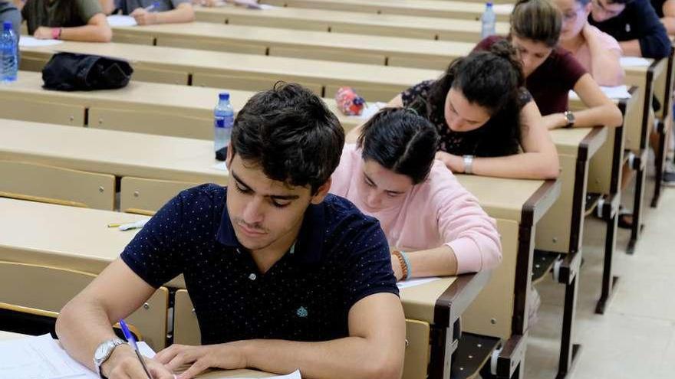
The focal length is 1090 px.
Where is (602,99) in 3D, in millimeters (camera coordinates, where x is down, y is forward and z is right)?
(-330, 4023, 975)

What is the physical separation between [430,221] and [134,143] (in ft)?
4.09

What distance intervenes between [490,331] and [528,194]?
0.41 m

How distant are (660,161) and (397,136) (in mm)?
3542

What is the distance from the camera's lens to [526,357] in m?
3.95

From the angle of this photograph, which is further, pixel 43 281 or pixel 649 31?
pixel 649 31

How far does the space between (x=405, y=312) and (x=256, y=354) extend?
42 centimetres

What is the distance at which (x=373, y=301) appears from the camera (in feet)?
6.58

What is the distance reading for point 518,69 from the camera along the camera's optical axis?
3.25 metres

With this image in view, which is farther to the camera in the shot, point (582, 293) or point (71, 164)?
point (582, 293)

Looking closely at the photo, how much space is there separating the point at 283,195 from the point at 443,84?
4.89 feet

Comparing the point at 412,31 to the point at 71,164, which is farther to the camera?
the point at 412,31

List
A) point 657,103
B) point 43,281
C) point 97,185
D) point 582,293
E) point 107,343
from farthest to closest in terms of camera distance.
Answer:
point 657,103
point 582,293
point 97,185
point 43,281
point 107,343

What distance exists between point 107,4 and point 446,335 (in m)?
4.79

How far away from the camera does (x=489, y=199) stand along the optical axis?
10.0 ft

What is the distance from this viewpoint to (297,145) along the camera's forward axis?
6.11 ft

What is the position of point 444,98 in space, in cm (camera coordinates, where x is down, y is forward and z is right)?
(-27, 329, 32)

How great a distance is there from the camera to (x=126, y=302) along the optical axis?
2059mm

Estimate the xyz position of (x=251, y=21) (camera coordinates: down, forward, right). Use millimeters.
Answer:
(-1053, 6855, -541)

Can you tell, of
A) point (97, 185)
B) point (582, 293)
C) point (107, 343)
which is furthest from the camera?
point (582, 293)

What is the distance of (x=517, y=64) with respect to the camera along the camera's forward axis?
10.7 feet

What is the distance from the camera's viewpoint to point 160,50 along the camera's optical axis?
5.36m

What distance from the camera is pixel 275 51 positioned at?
5773 millimetres
